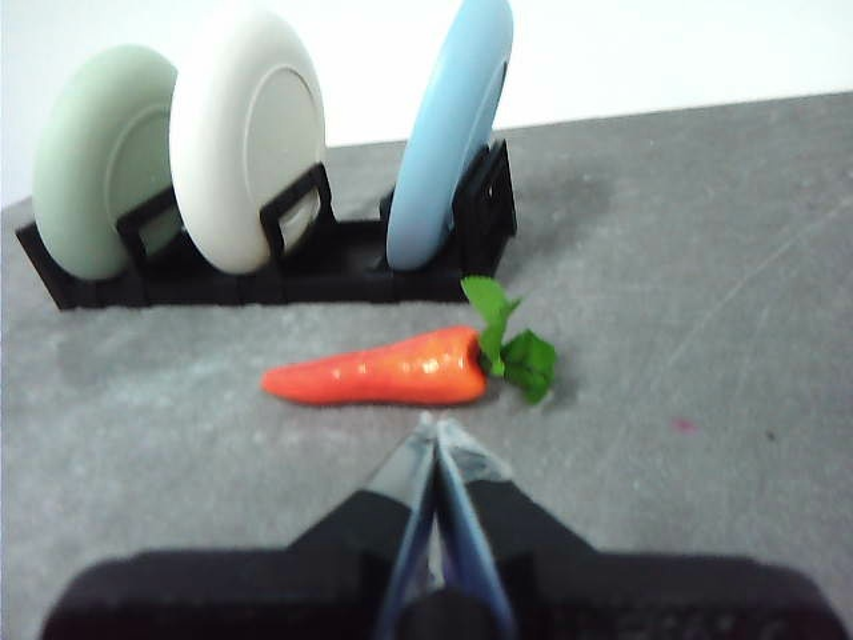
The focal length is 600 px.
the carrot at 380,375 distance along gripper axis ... 18.1cm.
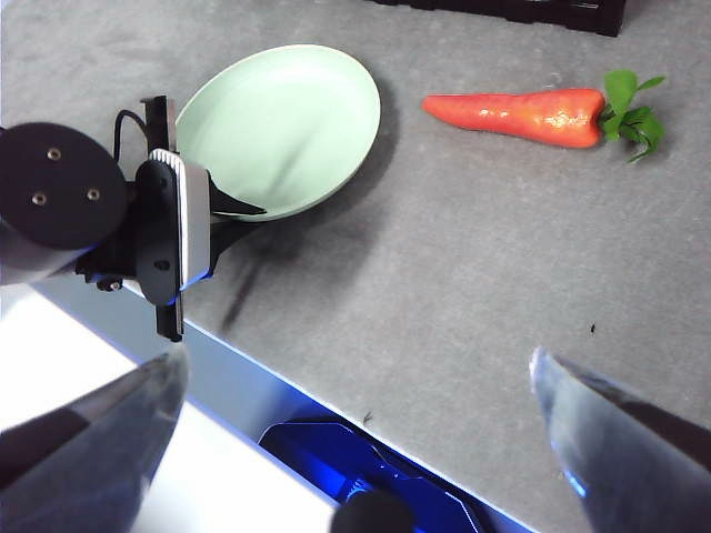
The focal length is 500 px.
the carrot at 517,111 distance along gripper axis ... 27.0cm.
